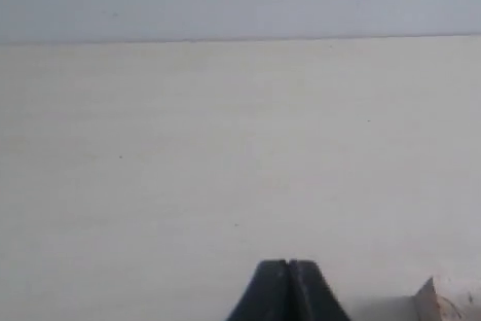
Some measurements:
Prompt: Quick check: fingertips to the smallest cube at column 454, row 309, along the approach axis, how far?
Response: Approx. 0.200 m.

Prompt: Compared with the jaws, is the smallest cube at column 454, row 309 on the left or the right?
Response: The answer is right.

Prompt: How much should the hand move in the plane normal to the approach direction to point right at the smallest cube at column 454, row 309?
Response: The gripper should go 0.117 m right and 0.150 m down.

